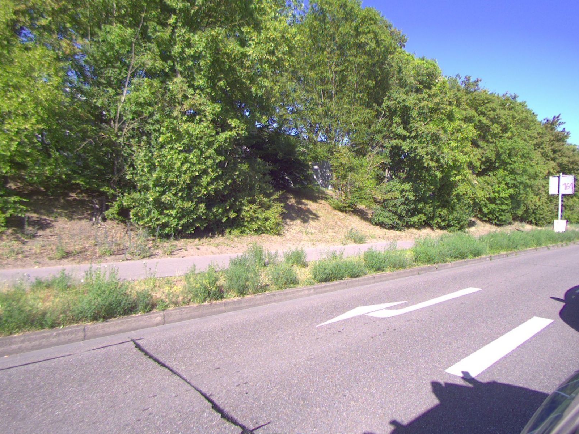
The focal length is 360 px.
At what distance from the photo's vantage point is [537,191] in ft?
106

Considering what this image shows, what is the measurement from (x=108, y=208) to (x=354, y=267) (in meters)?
7.10

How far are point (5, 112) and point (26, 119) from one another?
869 millimetres

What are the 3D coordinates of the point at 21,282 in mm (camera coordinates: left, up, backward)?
(3934, -929, -5151)

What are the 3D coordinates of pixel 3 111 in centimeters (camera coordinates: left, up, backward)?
(699, 247, -852)

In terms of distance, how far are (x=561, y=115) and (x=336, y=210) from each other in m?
35.1

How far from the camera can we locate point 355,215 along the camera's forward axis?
730 inches

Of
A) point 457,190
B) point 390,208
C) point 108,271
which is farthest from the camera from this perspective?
point 457,190

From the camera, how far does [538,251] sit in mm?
16053

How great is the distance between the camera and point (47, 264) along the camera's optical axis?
7.50m

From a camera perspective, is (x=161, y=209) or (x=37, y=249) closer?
(x=37, y=249)

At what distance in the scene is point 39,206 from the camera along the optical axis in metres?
9.78

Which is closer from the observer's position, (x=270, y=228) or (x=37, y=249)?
(x=37, y=249)

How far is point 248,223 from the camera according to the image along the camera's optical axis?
12599 mm

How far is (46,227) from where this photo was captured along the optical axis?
356 inches

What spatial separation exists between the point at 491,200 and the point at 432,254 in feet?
68.7

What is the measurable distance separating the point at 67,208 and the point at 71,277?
5.62 m

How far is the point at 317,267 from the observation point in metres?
7.59

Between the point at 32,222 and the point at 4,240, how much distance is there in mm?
1093

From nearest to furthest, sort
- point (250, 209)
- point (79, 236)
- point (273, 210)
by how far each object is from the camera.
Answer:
point (79, 236) < point (250, 209) < point (273, 210)

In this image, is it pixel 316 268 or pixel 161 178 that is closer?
pixel 316 268

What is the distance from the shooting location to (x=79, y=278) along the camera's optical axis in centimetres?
609

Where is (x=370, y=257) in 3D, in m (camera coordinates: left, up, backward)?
(-1.93, -0.92, -8.65)
